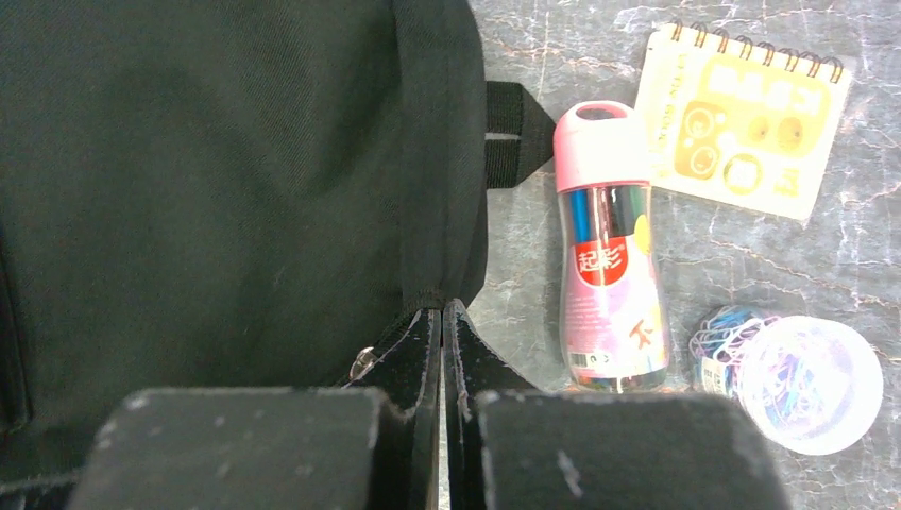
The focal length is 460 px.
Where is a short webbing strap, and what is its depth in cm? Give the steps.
Pixel: (517, 154)
Endpoints: (519, 182), (521, 85)
Apparent size = √((521 - 519)² + (182 - 85)²) = 97 px
Physical size ≈ 4.8 cm
Distance from the camera = focal length · physical size / apparent size = 460 · 4.8 / 97 = 22.8 cm
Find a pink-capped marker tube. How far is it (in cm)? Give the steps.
Pixel: (614, 324)
Endpoints: (564, 251), (650, 243)
Apparent size = √((650 - 564)² + (251 - 243)²) = 86 px
Physical size ≈ 3.7 cm
Distance from the camera = focal length · physical size / apparent size = 460 · 3.7 / 86 = 19.8 cm
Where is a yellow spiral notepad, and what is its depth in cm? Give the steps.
Pixel: (740, 105)
Endpoints: (639, 95), (831, 143)
Apparent size = √((831 - 639)² + (143 - 95)²) = 198 px
Physical size ≈ 10.6 cm
Distance from the camera = focal length · physical size / apparent size = 460 · 10.6 / 198 = 24.6 cm
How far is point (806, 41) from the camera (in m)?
0.250
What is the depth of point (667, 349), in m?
0.207
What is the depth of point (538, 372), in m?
0.242
